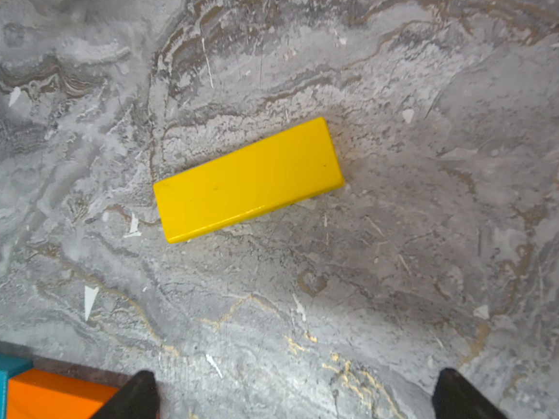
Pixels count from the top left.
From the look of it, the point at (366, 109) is one hundred fifty-one millimetres from the camera.
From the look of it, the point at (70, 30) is two hundred six millimetres from the camera.
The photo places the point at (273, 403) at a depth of one hundred sixty-two millimetres.
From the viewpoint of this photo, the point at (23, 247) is two hundred thirteen millimetres away.
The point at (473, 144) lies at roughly one hundred thirty-seven millimetres from the camera.
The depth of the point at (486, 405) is seventy-three millimetres.
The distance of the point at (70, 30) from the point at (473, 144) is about two hundred thirty-eight millimetres.
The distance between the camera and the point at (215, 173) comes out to one hundred fifty-eight millimetres.
